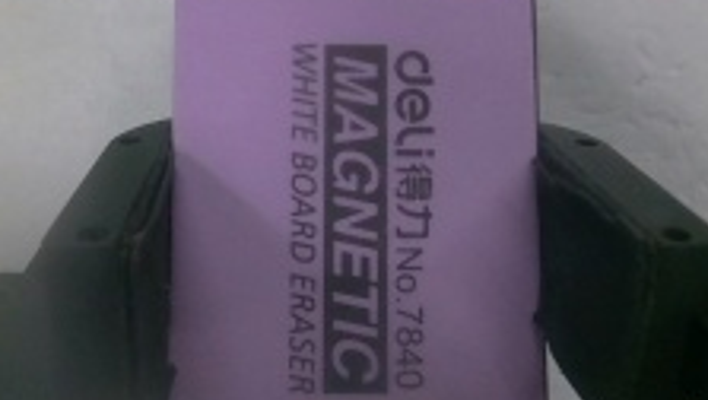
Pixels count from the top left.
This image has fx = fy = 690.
camera depth of the purple whiteboard eraser at (354, 163) ... 8.6 cm.
camera-to-spot at pixel (315, 214) distance ... 8.6 cm.
the purple whiteboard eraser at (354, 163) ↔ the spot at pixel (315, 214) distance ... 0.8 cm.
